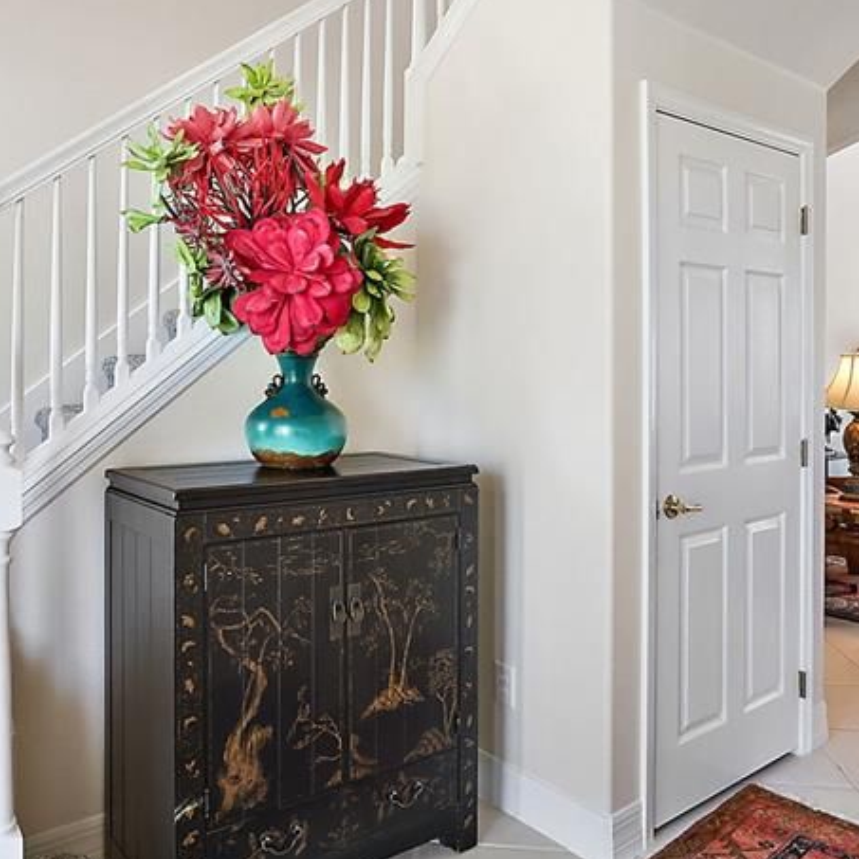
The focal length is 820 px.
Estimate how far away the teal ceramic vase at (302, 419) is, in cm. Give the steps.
Opposite edges: (294, 353), (294, 471)
Real size ≈ 30.4 cm
Size in pixels = 471 - 353 = 118 px
Distance = focal length · real size / size in pixels = 820 · 30.4 / 118 = 211.3 cm
